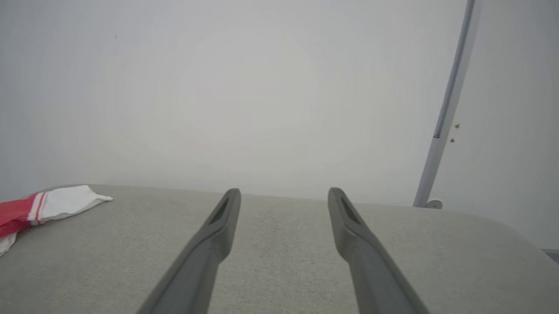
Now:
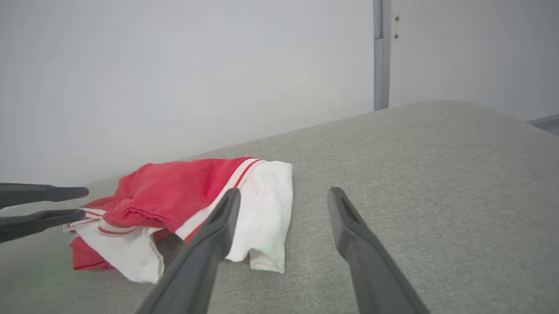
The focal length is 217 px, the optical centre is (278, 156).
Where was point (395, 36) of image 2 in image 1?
[451, 140]
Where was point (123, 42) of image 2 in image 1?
[215, 82]
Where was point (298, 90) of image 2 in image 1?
[348, 162]
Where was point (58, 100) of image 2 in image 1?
[143, 109]
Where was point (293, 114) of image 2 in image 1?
[336, 181]
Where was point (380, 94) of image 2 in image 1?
[423, 187]
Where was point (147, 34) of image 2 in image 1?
[237, 82]
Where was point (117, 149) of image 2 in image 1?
[172, 162]
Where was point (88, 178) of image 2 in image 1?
[138, 177]
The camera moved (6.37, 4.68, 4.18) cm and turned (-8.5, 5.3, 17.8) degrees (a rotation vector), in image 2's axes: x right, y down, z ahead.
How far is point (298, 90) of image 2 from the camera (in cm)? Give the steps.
In image 1: (348, 162)
Lens distortion: small
With the camera's turn undone = (348, 162) rotated by (8.5, -5.3, -17.8) degrees = (321, 112)
Parallax in x = 321 − 298 = 23 px
Pixels from centre = 321 − 278 = 43 px
Depth = (focal length × move right − pixels from centre × move ahead) / parallax = (217 × 6.37 − 43 × 4.18) / 23 = (1382.29 − 179.74) / 23 = 1202.55 / 23 = 52.3 cm
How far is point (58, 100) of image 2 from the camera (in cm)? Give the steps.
In image 1: (143, 109)
Lens distortion: too large to triangulate
Estimated depth ≈ 48.2 cm
